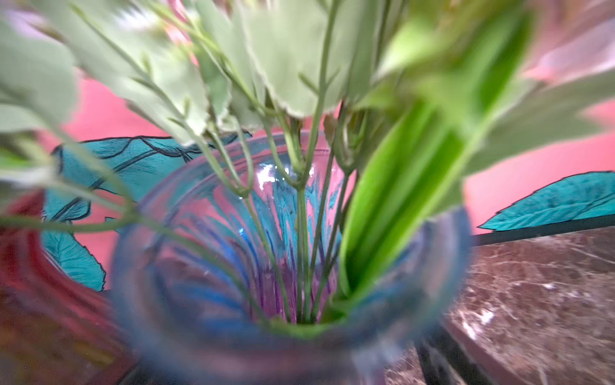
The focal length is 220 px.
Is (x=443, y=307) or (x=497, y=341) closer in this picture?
(x=443, y=307)

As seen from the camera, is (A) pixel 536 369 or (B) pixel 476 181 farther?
(B) pixel 476 181

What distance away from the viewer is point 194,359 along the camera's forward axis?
0.056 metres

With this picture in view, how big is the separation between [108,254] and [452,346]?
390mm

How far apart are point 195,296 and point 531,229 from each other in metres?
0.486

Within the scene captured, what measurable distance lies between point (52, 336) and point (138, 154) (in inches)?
6.80

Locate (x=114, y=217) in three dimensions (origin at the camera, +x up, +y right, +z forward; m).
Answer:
(-0.036, -0.237, 0.272)

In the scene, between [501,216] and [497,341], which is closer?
[497,341]

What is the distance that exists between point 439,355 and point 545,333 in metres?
0.258

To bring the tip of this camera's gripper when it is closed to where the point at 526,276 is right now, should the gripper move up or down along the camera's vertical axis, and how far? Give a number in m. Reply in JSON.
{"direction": "down", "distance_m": 0.055}

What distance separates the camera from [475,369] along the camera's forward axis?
60 mm

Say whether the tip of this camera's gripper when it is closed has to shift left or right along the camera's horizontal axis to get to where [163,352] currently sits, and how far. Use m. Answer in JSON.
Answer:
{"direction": "left", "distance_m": 0.038}

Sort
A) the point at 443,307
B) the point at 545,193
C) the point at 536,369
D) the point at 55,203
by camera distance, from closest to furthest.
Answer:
the point at 443,307 → the point at 536,369 → the point at 55,203 → the point at 545,193

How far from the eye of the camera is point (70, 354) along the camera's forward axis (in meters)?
0.125

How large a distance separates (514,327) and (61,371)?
1.237ft

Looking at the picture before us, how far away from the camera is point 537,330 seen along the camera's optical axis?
22.3 centimetres

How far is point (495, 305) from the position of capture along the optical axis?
0.246 m

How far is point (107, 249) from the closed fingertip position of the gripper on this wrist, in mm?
330

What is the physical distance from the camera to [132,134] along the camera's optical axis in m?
0.232

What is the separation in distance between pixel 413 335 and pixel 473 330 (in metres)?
0.250

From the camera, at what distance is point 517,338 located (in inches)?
8.59

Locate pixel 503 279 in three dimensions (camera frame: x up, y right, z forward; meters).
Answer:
(-0.109, 0.252, 0.270)

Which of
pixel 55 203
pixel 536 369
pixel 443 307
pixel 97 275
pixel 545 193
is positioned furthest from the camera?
pixel 545 193

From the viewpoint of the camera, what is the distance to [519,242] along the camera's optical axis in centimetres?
31.3

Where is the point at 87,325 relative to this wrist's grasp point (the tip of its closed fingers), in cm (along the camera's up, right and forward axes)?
(-3.1, -13.3, 3.8)

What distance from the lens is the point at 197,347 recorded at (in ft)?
0.192

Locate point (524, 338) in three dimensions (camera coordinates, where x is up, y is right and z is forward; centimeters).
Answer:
(-14.4, 22.5, 21.8)
